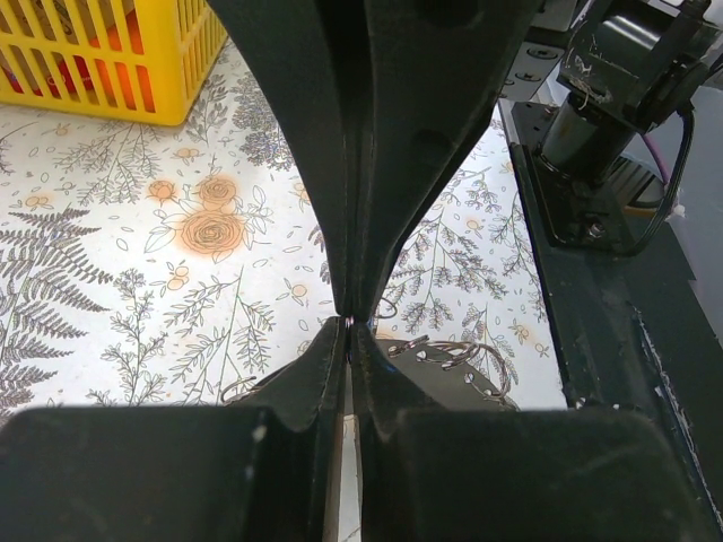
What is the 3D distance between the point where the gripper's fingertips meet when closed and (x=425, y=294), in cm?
15.6

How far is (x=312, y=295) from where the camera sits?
0.284 meters

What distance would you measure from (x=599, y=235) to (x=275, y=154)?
26.8cm

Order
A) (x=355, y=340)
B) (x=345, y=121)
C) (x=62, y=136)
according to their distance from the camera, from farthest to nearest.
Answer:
1. (x=62, y=136)
2. (x=355, y=340)
3. (x=345, y=121)

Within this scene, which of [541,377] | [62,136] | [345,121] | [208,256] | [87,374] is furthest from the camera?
[62,136]

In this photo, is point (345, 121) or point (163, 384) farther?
point (163, 384)

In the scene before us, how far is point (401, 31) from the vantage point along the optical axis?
6.2 cm

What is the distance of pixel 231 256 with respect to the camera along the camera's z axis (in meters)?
0.294

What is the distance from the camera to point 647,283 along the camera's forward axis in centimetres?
33.0

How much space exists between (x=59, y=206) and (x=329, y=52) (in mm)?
304

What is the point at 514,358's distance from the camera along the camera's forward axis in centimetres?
27.6

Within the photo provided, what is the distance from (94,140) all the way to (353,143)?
334mm

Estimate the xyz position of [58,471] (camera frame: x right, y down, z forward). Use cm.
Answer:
(-2.1, 1.4, 3.1)

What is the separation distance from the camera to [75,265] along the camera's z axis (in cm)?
27.4

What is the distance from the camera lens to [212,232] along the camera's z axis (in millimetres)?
305

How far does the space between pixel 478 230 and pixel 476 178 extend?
2.45 inches

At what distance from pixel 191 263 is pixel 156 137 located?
0.451ft

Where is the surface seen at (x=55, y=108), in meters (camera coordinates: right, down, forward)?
(-0.238, -0.133, 0.350)

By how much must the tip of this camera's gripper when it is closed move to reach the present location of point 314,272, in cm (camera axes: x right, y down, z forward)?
(-2.4, -2.0, 14.6)

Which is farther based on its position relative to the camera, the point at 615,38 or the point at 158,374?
the point at 615,38

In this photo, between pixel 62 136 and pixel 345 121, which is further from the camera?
pixel 62 136

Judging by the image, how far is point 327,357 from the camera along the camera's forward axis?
0.106 metres

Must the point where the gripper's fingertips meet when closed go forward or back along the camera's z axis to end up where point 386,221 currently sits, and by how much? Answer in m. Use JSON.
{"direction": "back", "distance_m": 0.044}

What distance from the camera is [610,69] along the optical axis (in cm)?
29.7

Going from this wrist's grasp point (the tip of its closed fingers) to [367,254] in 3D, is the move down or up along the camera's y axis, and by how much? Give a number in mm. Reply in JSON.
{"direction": "up", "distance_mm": 23}

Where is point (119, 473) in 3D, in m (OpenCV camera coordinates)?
(-0.016, 0.014, 0.030)

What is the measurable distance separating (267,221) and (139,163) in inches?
4.50
